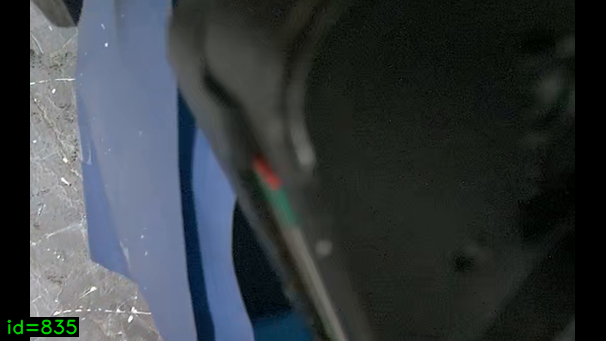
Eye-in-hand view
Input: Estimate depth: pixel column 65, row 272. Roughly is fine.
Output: 239 mm
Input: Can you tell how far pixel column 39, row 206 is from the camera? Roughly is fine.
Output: 229 mm
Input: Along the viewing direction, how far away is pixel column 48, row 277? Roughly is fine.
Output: 235 mm
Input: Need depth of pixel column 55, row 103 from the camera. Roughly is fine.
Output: 229 mm
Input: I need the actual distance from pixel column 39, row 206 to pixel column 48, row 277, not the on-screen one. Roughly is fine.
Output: 43 mm
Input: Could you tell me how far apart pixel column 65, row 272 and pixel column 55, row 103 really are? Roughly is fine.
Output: 97 mm
